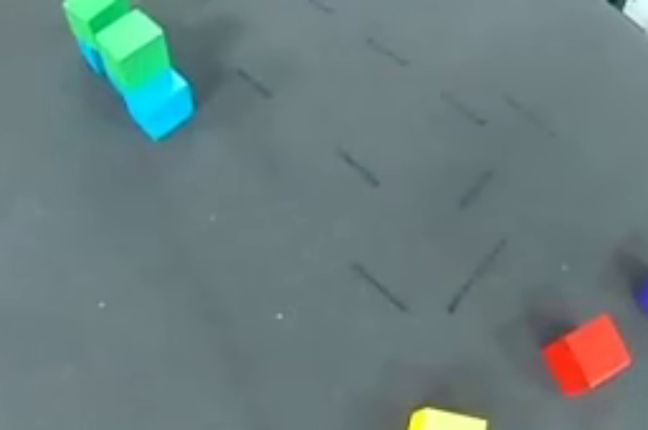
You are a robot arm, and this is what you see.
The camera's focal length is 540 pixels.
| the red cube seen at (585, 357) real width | 44mm |
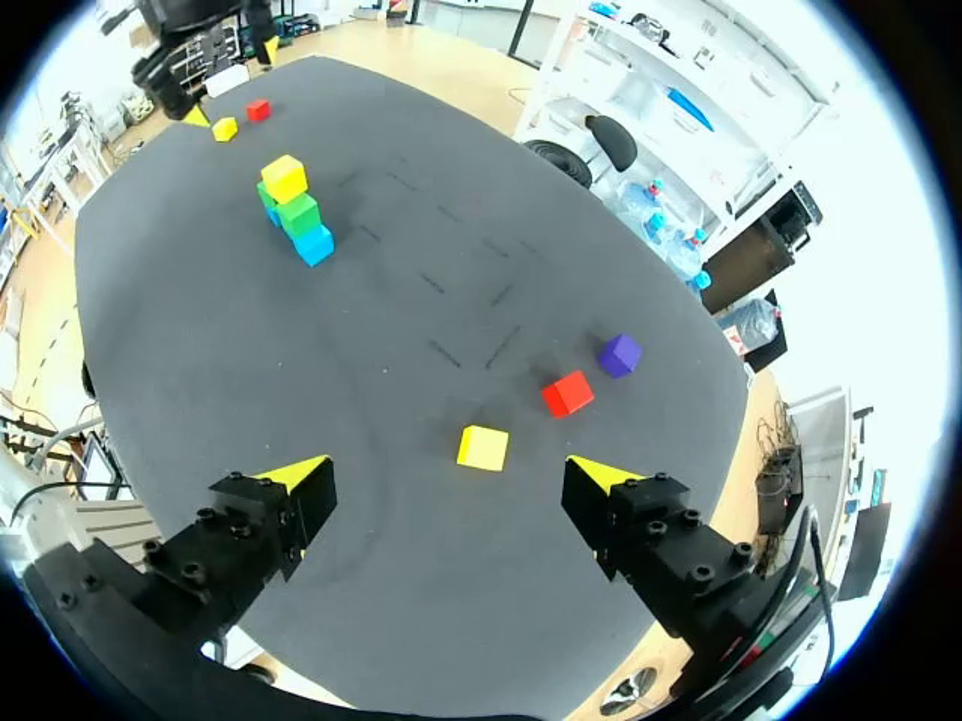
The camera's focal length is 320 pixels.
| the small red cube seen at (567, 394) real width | 43mm |
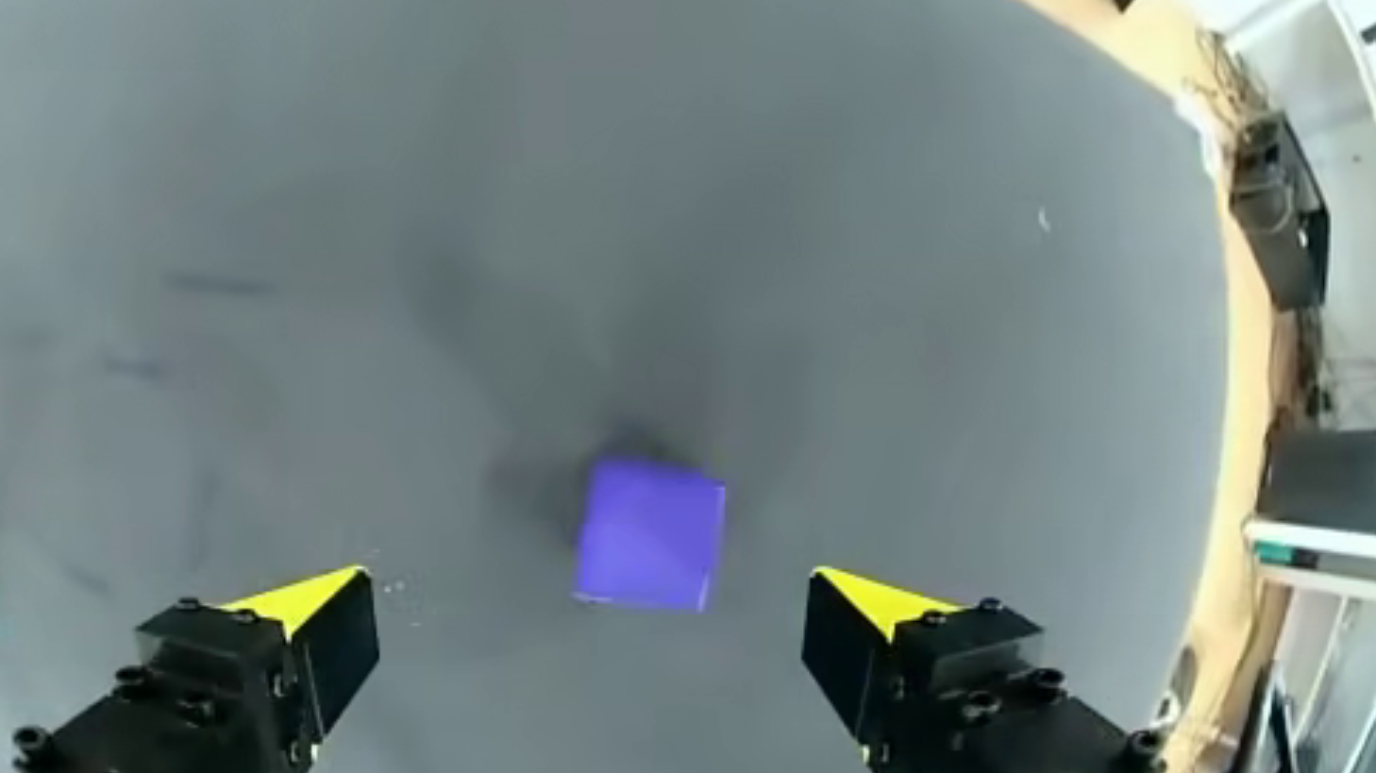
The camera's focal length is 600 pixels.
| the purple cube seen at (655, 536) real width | 31mm |
